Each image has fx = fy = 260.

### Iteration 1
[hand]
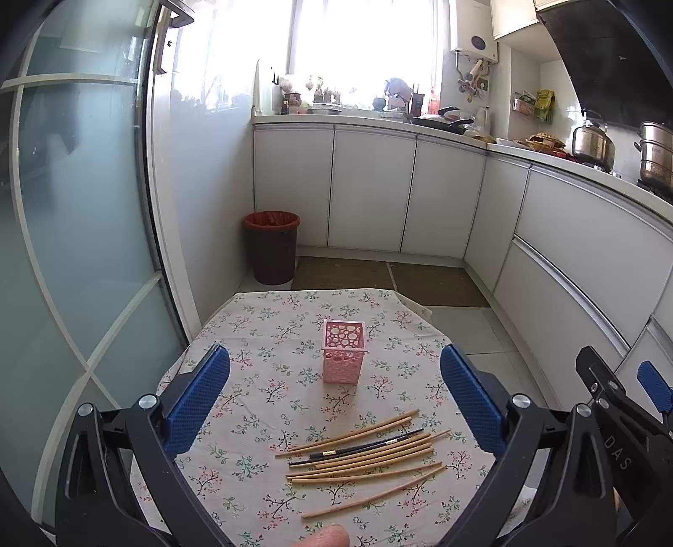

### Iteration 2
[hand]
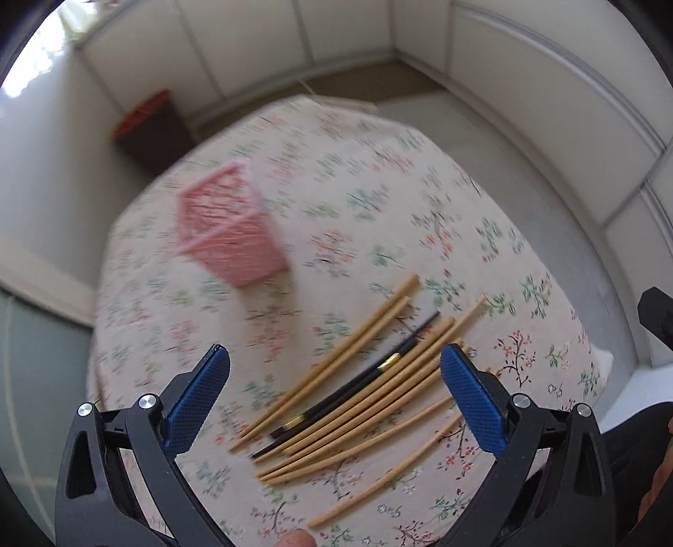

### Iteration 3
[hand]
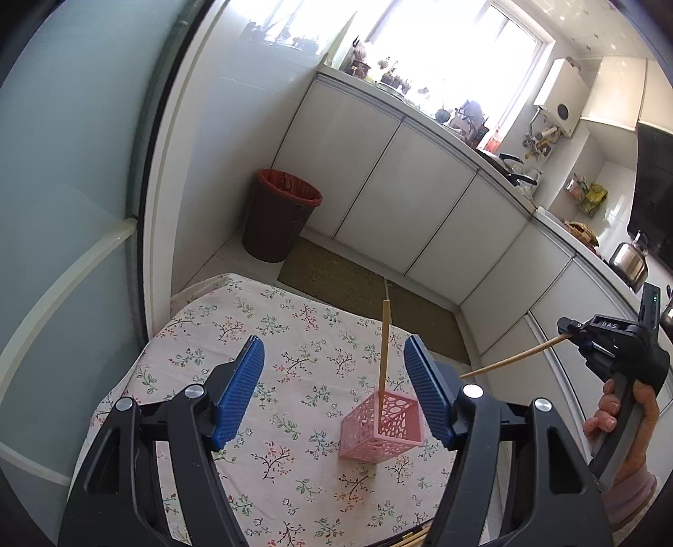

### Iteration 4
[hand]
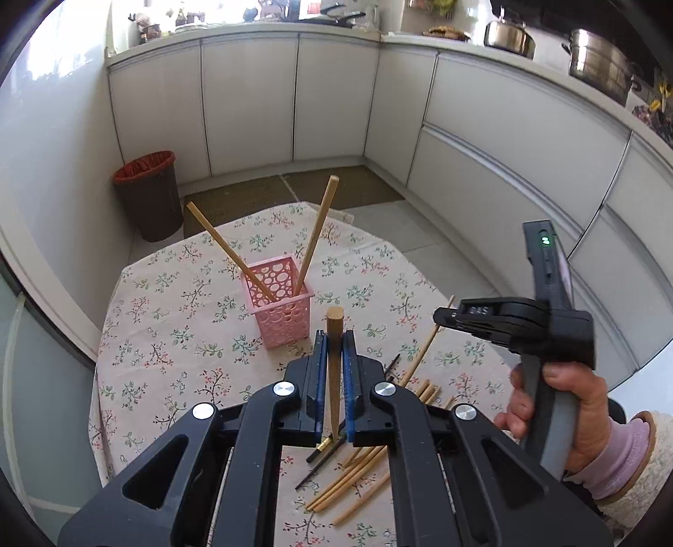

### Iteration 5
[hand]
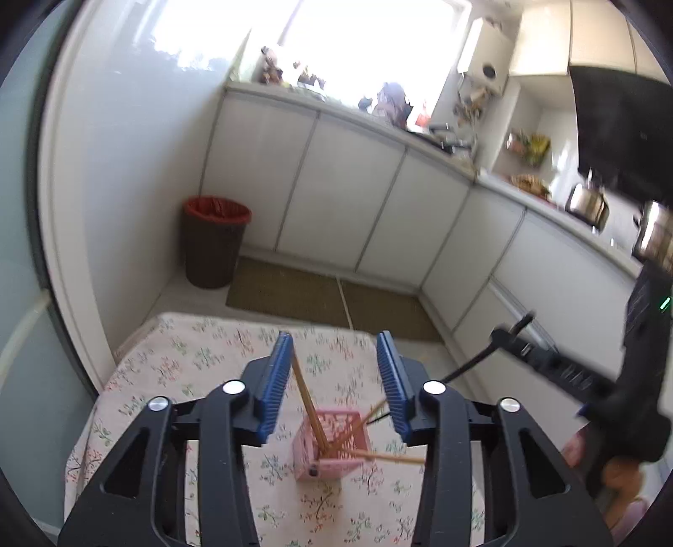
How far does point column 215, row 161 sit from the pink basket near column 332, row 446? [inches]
41.6
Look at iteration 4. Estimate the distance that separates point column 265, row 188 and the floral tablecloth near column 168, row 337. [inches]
36.9
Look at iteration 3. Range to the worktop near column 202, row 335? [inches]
13.9
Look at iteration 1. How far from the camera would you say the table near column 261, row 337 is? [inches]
22.1
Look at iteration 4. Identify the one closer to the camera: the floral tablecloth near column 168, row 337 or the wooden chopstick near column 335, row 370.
wooden chopstick
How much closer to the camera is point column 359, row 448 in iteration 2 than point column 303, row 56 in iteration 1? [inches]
46.1
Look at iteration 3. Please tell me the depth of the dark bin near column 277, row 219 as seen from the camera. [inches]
34.6
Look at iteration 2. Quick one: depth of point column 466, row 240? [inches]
9.8
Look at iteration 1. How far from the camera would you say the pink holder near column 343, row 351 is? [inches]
16.4
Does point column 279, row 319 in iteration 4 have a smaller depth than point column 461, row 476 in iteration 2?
no
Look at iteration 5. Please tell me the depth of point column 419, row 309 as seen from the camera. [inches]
53.1
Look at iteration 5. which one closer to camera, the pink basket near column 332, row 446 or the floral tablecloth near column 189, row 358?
pink basket
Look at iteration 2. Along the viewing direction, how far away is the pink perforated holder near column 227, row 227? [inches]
7.0
